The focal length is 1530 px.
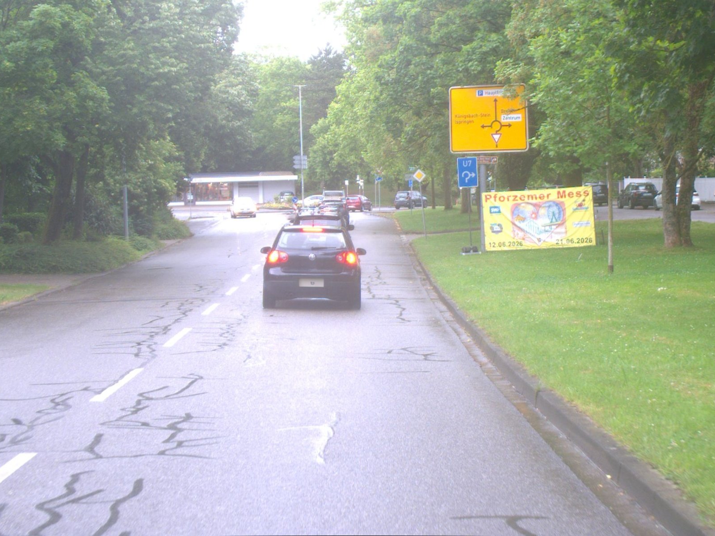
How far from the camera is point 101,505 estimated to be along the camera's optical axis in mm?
8281

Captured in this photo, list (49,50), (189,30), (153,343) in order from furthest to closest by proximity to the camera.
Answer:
(189,30) → (49,50) → (153,343)

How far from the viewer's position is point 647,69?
23.4 metres

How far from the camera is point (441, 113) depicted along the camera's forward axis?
185 ft

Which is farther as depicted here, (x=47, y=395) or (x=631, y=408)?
(x=47, y=395)

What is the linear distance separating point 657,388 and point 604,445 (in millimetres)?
2373

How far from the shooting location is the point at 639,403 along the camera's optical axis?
1168 cm

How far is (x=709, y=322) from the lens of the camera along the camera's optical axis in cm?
1861

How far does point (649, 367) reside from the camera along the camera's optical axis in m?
14.0

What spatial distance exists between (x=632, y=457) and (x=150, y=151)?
45848 mm

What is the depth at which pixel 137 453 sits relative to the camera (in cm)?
1029

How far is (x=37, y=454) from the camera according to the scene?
10220 millimetres

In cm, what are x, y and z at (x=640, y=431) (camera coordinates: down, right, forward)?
(107, 186, 1011)

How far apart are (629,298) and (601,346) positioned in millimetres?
8539

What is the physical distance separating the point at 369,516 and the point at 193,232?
68.7 meters

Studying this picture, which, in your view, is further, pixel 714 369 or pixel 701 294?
pixel 701 294

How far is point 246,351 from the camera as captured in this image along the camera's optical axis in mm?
17944

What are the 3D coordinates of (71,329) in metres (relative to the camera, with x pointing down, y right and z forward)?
(0.89, -4.15, 22.14)

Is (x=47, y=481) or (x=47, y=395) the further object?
(x=47, y=395)

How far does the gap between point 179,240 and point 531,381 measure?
5177 cm

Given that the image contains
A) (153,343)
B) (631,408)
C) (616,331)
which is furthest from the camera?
(153,343)

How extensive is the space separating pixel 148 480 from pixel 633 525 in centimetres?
295

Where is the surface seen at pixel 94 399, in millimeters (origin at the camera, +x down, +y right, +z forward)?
(1145, -2299, 13397)
